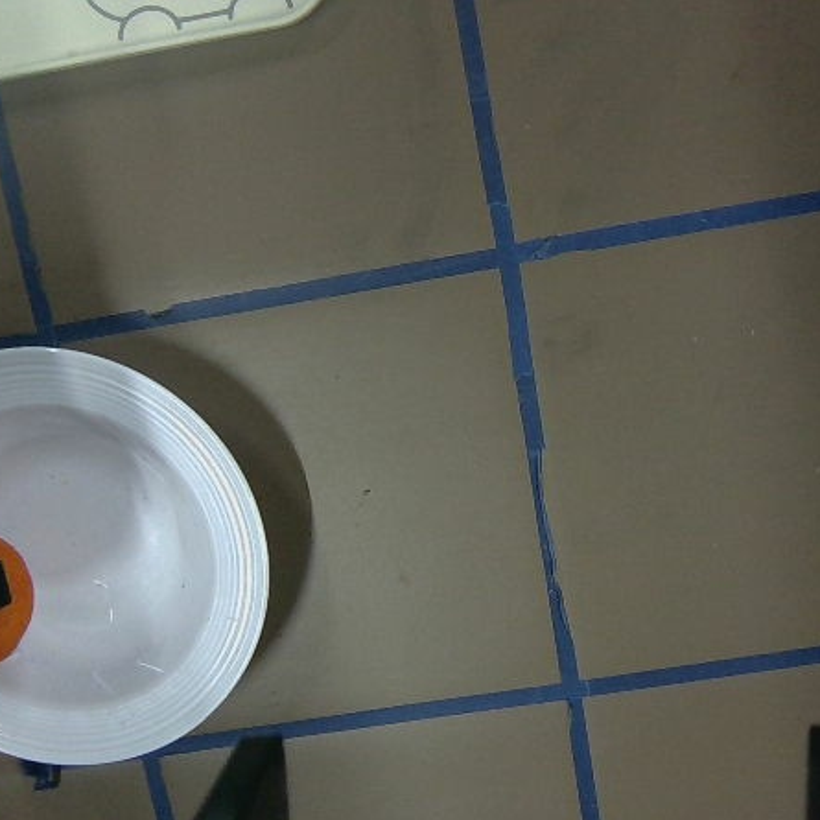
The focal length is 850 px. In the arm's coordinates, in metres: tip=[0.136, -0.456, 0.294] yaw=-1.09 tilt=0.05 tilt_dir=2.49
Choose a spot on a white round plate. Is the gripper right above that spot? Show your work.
White round plate: at (58, 450)
Where the gripper would land: (525, 486)
Offset right in the image ≈ -0.246 m
Offset up in the image ≈ 0.025 m
Image right, in the arm's axes = (cos(yaw), sin(yaw)) = (cos(-1.09), sin(-1.09)) = (0.462, -0.887)
Image up, in the arm's axes = (-sin(yaw), cos(yaw)) = (0.887, 0.462)
Move = offset right × image right + offset up × image up = -0.246 × (0.462, -0.887) + 0.025 × (0.887, 0.462) = (-0.091, 0.230) m
New position = tip + move = (0.136, -0.456) + (-0.091, 0.230) = (0.045, -0.226) m
Length of the move = √((-0.091)² + 0.230²) = 0.247 m
Lined up (within 0.02 m)? 0.247 ≥ 0.02, so no
